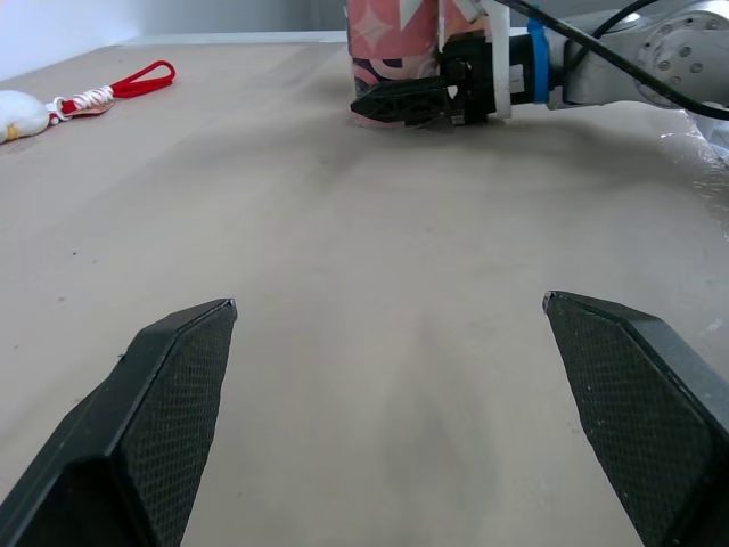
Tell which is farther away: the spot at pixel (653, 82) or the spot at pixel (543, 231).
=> the spot at pixel (653, 82)
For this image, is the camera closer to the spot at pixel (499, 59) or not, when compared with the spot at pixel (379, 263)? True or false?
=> false
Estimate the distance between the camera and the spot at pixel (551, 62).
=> 30.8 cm
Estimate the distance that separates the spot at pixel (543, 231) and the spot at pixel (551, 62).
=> 15.3 cm
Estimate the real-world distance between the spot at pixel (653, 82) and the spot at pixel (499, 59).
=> 9.6 cm
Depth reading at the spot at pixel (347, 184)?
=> 28.3 cm
